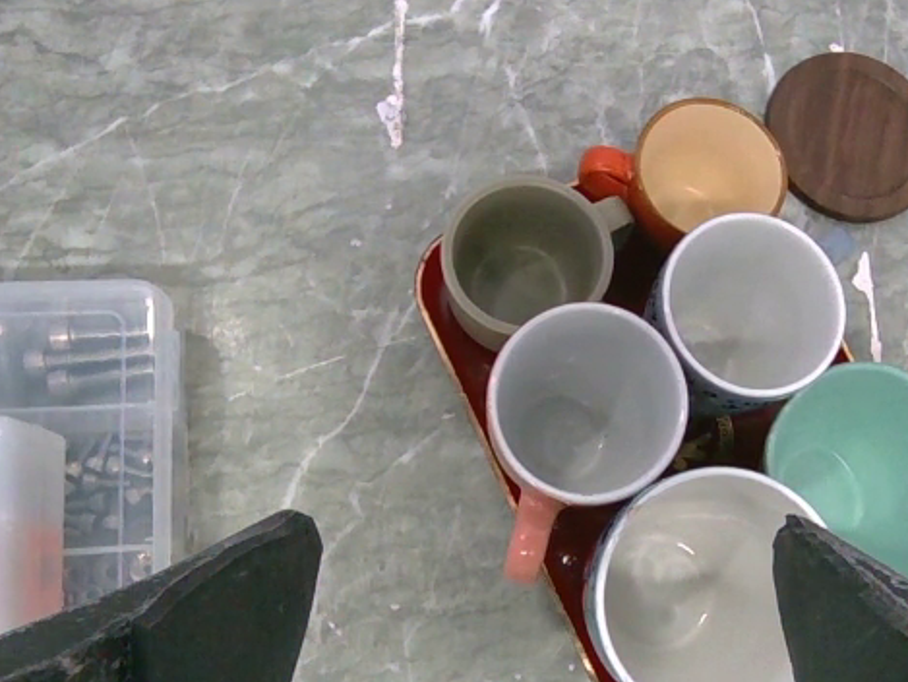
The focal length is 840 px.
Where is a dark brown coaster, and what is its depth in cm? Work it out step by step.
Position in the image: (847, 113)
Edge pixels: (823, 55), (888, 216)
Span in pixels = sqrt((888 - 823)^2 + (216 - 55)^2) = 174 px
Actual span ≈ 8.9 cm
Depth = focal length * actual span / span in pixels = 840 * 8.9 / 174 = 43.0 cm
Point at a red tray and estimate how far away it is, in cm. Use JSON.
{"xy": [723, 442], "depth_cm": 37.6}
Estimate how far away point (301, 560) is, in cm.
14.1
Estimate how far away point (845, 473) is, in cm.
37.7
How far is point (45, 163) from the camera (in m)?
0.361
